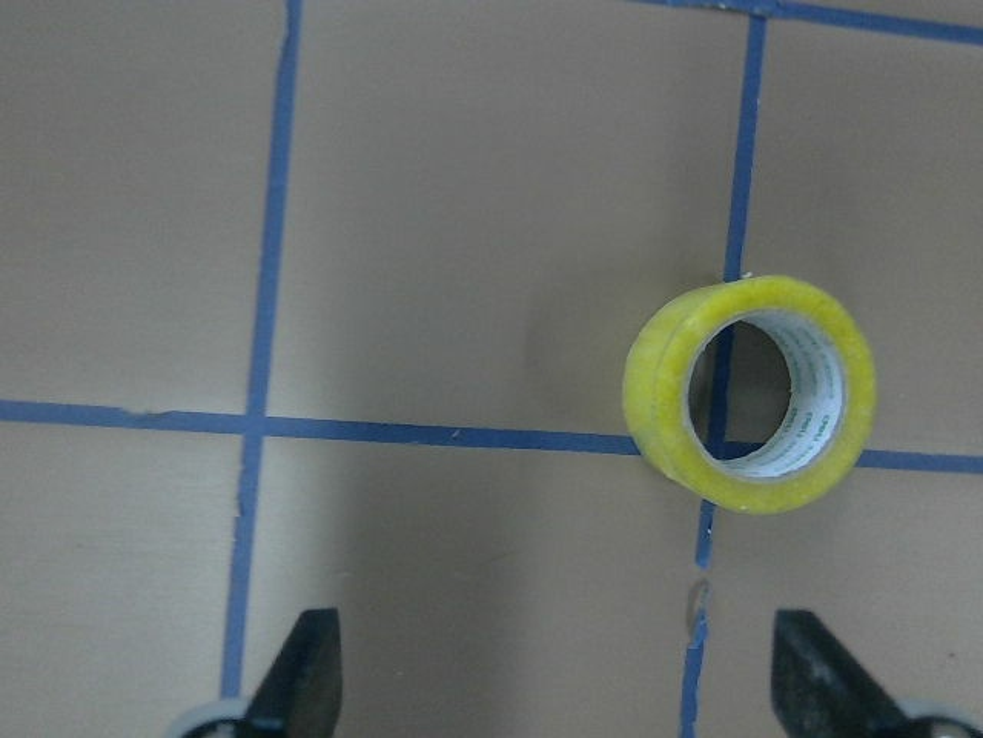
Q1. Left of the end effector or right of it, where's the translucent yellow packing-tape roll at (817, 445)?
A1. right

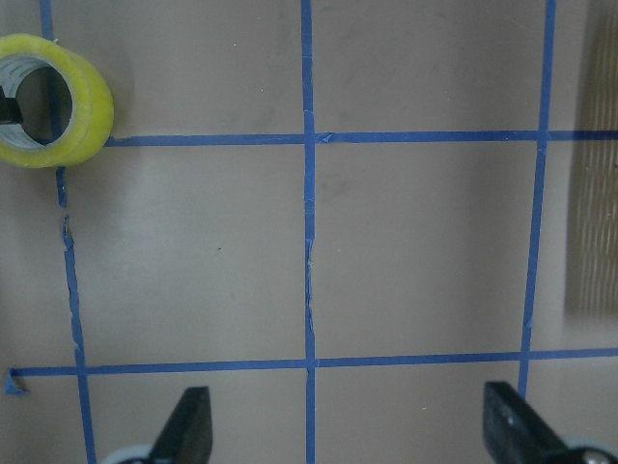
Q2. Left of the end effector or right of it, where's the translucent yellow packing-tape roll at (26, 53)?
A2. left

